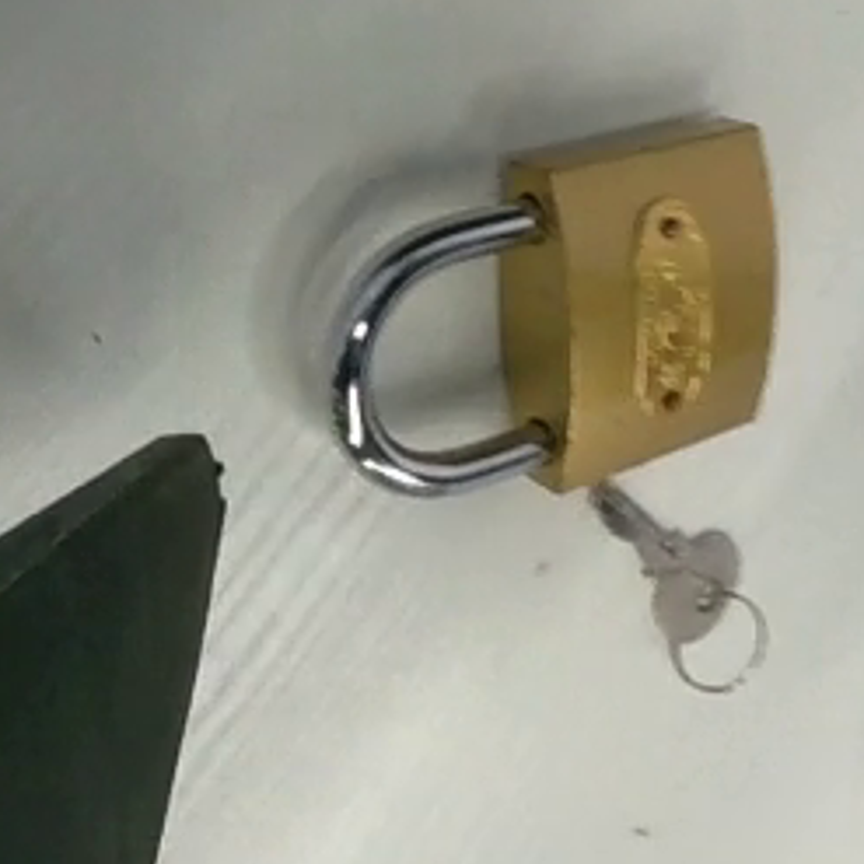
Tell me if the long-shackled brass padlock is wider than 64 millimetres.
no
